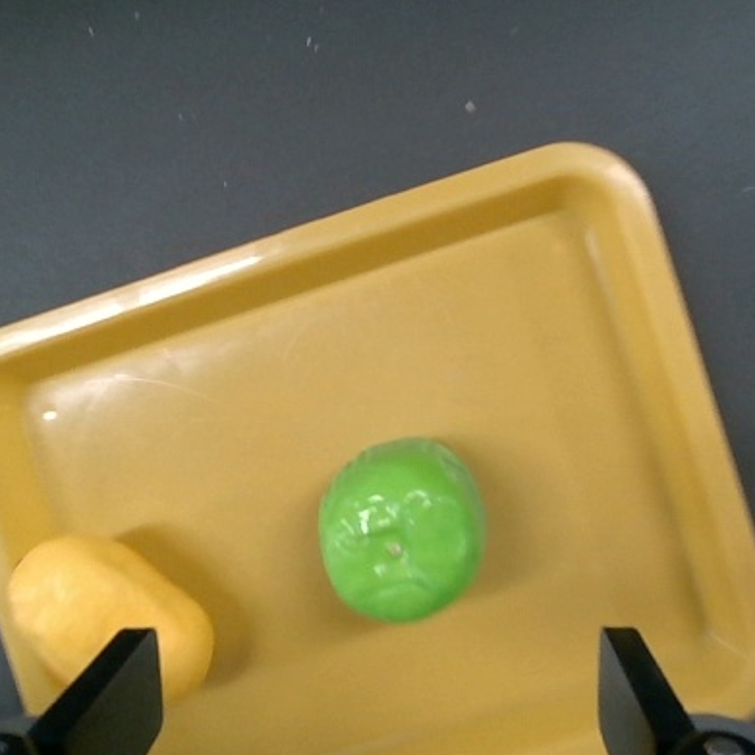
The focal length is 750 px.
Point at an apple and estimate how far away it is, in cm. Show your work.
Location: (402, 528)
Endpoints: (321, 552), (484, 511)
Span in the image = √((484 − 321)² + (552 − 511)²) = 168 px
Real span ≈ 6.6 cm
Depth = focal length × real span / span in the image = 750 × 6.6 / 168 = 29.5 cm
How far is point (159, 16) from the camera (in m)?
0.350
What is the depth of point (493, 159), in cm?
34.6
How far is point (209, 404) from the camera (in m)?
0.353
